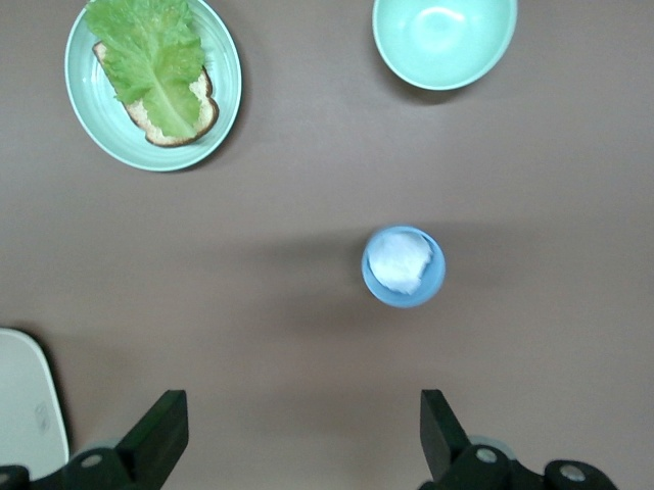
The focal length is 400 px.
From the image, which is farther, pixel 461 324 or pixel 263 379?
pixel 263 379

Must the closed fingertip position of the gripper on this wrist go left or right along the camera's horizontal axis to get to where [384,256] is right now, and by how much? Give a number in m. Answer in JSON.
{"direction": "right", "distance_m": 0.069}

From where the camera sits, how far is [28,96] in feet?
1.523

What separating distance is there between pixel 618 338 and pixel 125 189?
637mm

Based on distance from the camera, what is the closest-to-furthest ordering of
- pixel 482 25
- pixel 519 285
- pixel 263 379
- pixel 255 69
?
pixel 482 25 → pixel 255 69 → pixel 519 285 → pixel 263 379

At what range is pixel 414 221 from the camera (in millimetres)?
472

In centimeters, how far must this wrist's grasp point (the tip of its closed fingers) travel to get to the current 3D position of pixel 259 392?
40.0

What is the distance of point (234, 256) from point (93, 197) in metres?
0.189

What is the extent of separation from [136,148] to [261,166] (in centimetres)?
14.6

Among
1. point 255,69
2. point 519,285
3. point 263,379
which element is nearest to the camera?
point 255,69

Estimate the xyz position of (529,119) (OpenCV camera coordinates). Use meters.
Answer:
(0.223, -0.145, 0.439)

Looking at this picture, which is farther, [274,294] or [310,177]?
[274,294]

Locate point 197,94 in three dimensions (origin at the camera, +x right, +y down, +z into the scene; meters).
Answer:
(-0.147, -0.173, 0.438)

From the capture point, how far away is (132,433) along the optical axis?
118 millimetres

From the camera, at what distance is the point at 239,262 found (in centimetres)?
49.4

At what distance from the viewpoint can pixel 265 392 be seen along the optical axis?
531 mm

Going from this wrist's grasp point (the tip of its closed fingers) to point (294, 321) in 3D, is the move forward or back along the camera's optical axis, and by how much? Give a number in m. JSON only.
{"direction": "forward", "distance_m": 0.343}

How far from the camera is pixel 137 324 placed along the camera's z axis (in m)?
0.520

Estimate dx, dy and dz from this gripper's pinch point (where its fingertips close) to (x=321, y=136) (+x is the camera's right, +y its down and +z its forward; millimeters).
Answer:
(0, -193, 291)

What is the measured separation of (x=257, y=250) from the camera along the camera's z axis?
489 millimetres

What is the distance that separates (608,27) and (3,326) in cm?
82.0

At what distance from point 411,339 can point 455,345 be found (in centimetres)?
5.6

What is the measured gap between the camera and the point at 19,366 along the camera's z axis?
488mm

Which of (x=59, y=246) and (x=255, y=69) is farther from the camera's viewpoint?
(x=59, y=246)

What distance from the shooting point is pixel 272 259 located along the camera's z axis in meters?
0.491

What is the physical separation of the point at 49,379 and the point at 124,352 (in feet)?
0.349

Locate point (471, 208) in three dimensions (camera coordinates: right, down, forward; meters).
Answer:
(0.166, -0.048, 0.464)
